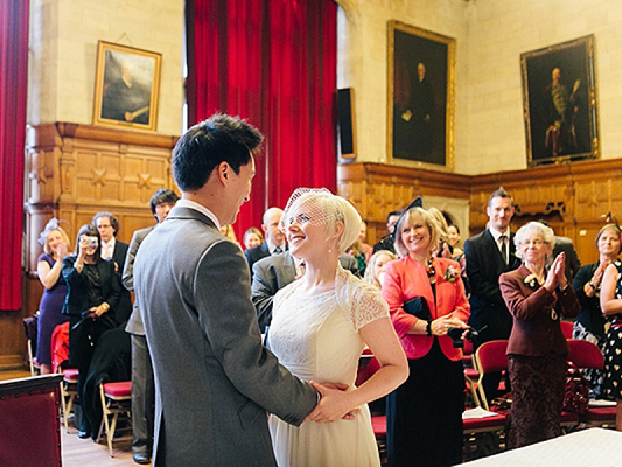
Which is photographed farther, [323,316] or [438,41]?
[438,41]

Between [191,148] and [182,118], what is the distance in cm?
944

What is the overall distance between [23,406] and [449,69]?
42.7 feet

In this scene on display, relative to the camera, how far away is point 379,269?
5706 mm

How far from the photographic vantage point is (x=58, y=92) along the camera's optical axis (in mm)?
9253

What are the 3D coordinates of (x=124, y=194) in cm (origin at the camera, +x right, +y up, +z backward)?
(-265, 55, -980)

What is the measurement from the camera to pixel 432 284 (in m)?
3.94

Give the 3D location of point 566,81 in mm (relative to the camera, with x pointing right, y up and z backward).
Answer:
(4735, 2822, -12889)

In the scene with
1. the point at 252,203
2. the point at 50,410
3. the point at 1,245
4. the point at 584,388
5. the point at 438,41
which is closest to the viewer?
the point at 50,410

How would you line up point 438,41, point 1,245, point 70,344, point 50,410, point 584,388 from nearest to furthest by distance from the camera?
point 50,410 < point 584,388 < point 70,344 < point 1,245 < point 438,41

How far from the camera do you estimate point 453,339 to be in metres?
3.76

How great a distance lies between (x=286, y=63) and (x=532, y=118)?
490cm

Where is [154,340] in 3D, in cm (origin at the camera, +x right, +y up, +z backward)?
(-43, -29, -191)

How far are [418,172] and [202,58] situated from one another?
185 inches

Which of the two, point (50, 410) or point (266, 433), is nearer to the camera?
point (266, 433)

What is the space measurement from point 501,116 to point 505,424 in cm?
1056

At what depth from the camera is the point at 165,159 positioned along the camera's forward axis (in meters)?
10.2

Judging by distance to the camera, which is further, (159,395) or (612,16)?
(612,16)

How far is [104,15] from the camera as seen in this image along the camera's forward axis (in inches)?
381

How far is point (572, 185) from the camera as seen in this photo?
507 inches

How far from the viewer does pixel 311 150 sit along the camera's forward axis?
12.5 m

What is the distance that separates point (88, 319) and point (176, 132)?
17.4 ft

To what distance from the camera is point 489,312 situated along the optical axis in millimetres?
5814
